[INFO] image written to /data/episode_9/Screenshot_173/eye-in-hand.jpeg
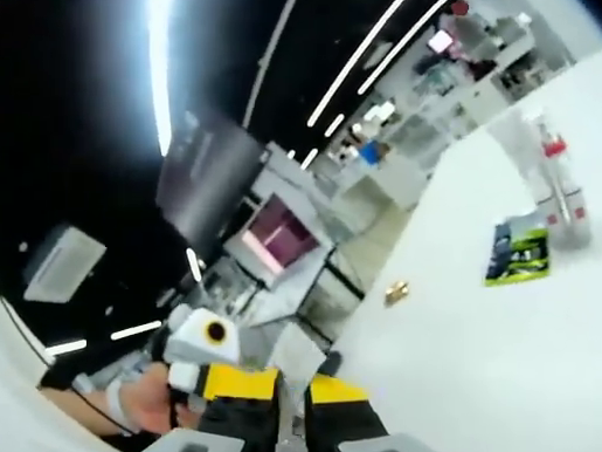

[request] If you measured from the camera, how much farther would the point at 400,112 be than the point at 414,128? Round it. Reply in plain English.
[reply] The point at 400,112 sits deeper in the scene than the point at 414,128, by 324 cm.
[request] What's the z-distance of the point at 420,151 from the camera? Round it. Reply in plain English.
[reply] Looking through the camera, the point at 420,151 is about 178 cm away.
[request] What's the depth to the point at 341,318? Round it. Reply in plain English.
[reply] The distance between the lens and the point at 341,318 is 205 cm.
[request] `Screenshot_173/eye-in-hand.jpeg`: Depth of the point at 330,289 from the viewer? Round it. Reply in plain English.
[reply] Looking through the camera, the point at 330,289 is about 204 cm away.
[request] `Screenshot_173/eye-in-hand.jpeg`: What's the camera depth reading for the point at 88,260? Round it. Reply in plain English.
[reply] In camera coordinates, the point at 88,260 has a depth of 194 cm.
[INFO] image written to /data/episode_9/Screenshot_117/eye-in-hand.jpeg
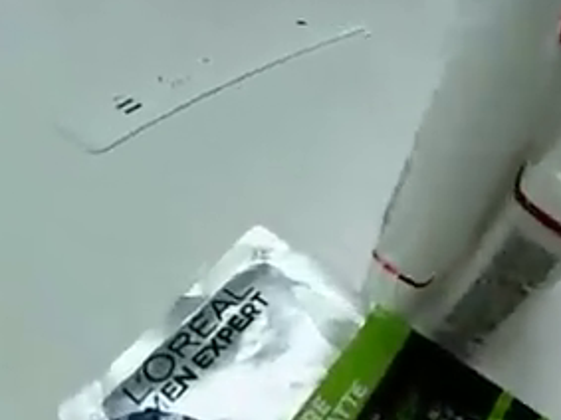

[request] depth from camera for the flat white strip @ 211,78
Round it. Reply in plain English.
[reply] Relative to the camera, the flat white strip @ 211,78 sits at a depth of 28 cm.
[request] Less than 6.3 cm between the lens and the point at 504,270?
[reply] no
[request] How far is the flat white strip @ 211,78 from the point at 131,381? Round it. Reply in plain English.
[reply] The straight-line distance between the flat white strip @ 211,78 and the point at 131,381 is 21 cm.
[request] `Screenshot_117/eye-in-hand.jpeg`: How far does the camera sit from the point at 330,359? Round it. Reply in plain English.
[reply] The picture puts the point at 330,359 at a depth of 14 cm.
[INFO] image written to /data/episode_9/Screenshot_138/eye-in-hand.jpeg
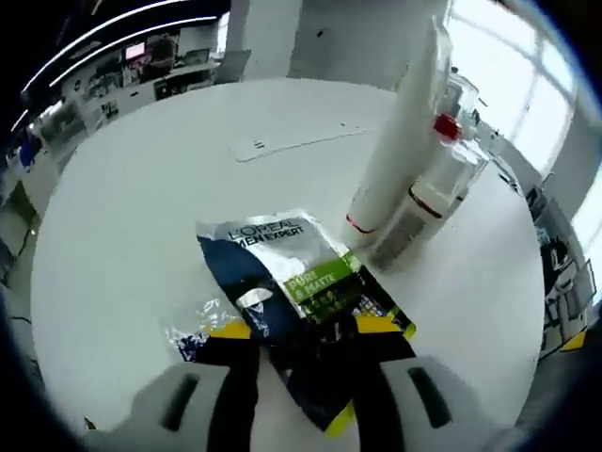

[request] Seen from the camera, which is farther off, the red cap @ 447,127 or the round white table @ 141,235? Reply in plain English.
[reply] Comparing how far the red cap @ 447,127 and the round white table @ 141,235 are from the camera, the farther is the round white table.
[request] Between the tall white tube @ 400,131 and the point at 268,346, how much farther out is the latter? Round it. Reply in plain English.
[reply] The depth of the point at 268,346 exceeds that of the tall white tube @ 400,131 by 3 cm.
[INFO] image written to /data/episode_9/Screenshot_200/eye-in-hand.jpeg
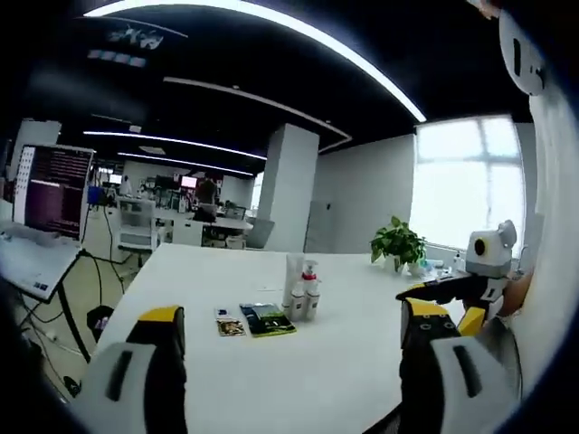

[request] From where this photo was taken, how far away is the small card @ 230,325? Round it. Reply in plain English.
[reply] The scene depth at the small card @ 230,325 is 39 cm.
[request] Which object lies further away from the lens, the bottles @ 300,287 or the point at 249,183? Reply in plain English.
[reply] For the bottles @ 300,287 versus the point at 249,183, the deeper object is the point at 249,183.
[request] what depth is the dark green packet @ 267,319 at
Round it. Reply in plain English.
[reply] Looking through the camera, the dark green packet @ 267,319 is about 45 cm away.
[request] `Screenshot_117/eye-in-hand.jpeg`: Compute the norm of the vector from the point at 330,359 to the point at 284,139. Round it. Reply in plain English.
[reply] distance from the point at 330,359 to the point at 284,139 is roughly 13 cm
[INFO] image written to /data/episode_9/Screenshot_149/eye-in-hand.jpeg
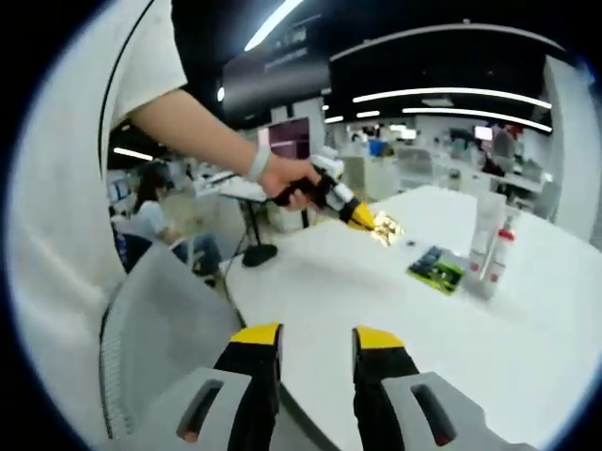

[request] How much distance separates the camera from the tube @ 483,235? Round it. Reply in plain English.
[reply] The camera is separated from the tube @ 483,235 by 26 cm.
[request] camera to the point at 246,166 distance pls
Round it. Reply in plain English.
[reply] In camera coordinates, the point at 246,166 has a depth of 31 cm.
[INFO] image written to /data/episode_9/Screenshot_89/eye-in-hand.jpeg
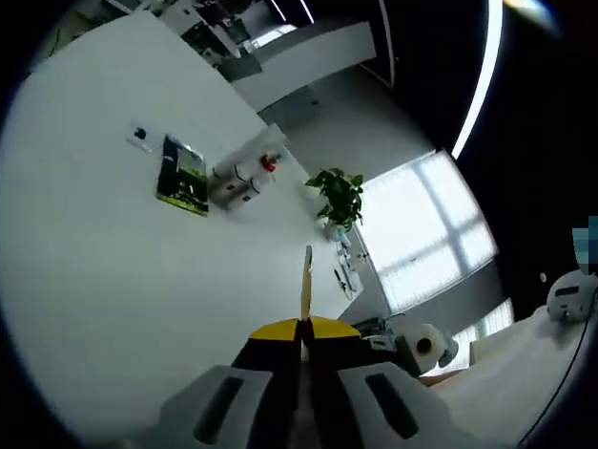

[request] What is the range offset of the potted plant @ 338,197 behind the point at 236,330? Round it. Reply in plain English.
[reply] The camera's distance to the potted plant @ 338,197 is greater than its distance to the point at 236,330 by 84 cm.
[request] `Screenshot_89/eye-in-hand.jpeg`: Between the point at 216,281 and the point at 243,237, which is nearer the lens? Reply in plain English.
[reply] In the depth comparison of the point at 243,237 and the point at 216,281, the closer one is the point at 216,281.
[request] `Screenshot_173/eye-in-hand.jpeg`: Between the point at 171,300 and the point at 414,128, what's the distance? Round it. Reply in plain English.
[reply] The point at 171,300 and the point at 414,128 sit about 541 cm from each other.
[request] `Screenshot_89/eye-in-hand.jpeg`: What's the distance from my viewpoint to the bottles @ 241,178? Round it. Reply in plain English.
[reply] The scene depth at the bottles @ 241,178 is 35 cm.
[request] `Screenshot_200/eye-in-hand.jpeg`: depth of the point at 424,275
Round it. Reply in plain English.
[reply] The camera's distance to the point at 424,275 comes out to 104 cm.
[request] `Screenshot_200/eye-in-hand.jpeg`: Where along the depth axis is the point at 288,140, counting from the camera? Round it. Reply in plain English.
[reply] The point at 288,140 has a depth from the camera of 305 cm.
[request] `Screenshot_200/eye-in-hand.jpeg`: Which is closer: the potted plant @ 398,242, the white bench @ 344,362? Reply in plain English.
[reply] Of the potted plant @ 398,242 and the white bench @ 344,362, nearest the camera position is the white bench.
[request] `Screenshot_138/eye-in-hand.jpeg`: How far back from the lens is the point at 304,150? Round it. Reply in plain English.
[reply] The scene depth at the point at 304,150 is 27 cm.
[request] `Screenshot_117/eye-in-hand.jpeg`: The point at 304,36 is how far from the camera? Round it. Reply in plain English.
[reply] Along the camera's viewing axis, the point at 304,36 is 35 cm out.
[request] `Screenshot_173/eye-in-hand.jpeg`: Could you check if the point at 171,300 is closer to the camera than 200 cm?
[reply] no
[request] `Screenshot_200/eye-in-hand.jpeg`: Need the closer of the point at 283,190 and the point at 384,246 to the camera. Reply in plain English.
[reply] When the point at 283,190 and the point at 384,246 are compared by distance to the camera, the closer is the point at 384,246.
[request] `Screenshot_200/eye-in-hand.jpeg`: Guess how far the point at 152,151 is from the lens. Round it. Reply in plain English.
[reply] The camera is separated from the point at 152,151 by 431 cm.
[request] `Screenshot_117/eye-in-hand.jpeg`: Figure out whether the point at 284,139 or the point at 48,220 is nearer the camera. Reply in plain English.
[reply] Of the two, the point at 48,220 and the point at 284,139, the one nearest the camera is the point at 48,220.
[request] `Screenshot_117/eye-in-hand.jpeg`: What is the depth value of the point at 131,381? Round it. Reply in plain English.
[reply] Seen from the camera, the point at 131,381 lies at a depth of 13 cm.
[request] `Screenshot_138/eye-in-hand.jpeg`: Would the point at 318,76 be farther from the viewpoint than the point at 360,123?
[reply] yes
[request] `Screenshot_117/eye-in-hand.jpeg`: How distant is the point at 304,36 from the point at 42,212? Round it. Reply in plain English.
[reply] The estimated distance from the point at 304,36 to the point at 42,212 is 26 cm.
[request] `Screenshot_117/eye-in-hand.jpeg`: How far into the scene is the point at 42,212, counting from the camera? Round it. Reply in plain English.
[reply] From the lens, the point at 42,212 is about 19 cm away.
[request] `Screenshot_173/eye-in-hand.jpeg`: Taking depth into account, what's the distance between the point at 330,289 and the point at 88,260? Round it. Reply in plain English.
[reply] From the point at 330,289 to the point at 88,260 it is 257 cm.
